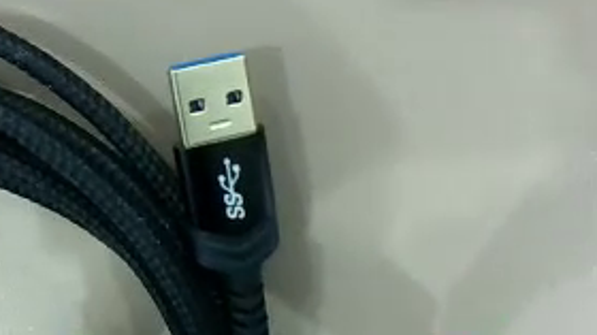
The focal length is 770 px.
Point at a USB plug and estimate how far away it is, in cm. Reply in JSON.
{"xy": [222, 133], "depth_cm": 11.9}
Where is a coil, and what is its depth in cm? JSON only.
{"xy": [18, 112], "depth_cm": 11.8}
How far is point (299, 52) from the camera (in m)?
0.128
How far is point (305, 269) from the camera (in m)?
0.145
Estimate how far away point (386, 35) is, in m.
0.127
